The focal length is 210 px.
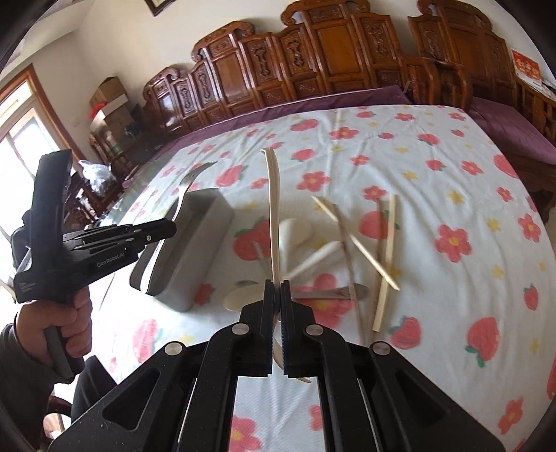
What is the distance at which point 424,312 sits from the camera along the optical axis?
169 millimetres

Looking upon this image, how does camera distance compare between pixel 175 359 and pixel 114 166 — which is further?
pixel 114 166

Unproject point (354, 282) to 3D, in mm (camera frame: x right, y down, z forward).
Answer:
(85, 53, 221)

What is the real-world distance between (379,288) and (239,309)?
166mm

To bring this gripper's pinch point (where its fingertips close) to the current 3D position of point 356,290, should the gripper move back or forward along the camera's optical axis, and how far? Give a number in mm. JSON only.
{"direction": "forward", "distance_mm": 86}

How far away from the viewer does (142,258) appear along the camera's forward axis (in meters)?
0.315

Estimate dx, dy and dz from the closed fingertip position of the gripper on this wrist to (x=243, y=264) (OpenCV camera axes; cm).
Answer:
(-4.8, 0.5, 16.7)

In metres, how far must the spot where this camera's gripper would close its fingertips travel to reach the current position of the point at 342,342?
0.063

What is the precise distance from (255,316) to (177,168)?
2.398 ft

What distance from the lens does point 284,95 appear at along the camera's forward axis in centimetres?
110.2

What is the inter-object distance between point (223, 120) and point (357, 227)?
144.1cm

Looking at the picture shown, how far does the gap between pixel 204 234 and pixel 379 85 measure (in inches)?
46.54

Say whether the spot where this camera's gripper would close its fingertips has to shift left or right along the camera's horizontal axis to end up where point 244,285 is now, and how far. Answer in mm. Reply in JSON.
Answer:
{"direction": "left", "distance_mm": 43}

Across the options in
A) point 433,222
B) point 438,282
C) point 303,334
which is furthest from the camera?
point 433,222

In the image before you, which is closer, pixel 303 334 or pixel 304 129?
pixel 303 334

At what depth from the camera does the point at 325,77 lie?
0.940 m

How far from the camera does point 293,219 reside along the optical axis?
30.6cm

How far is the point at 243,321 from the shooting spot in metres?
0.088

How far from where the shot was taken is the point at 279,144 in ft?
1.620

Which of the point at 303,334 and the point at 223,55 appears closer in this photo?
the point at 303,334

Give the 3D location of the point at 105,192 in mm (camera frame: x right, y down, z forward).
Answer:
(-1523, -372, 1431)

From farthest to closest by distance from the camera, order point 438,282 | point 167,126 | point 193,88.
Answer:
point 167,126 → point 193,88 → point 438,282

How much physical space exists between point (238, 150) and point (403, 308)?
548mm

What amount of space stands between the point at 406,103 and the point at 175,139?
1705 mm

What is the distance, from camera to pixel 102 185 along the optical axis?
141.3 cm

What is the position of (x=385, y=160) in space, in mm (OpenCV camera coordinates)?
(192, -130, 327)

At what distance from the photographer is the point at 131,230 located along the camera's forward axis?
0.600 ft
